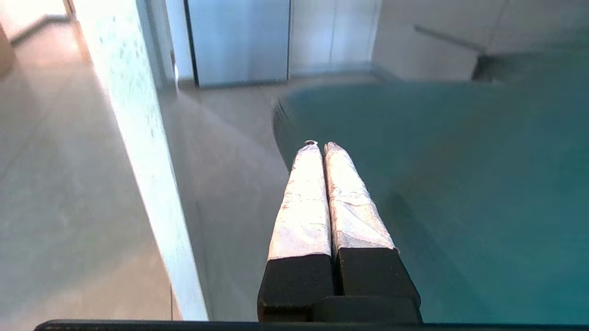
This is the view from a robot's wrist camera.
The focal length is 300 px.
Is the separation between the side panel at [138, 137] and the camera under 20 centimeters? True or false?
False.
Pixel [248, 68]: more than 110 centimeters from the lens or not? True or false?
True.
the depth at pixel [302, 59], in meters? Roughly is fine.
Around 2.25 meters.
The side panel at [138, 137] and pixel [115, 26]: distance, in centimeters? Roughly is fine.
Around 11 centimeters.
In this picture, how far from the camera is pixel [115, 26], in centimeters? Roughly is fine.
Around 25 centimeters.
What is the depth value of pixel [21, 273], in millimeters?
Around 855 millimeters.
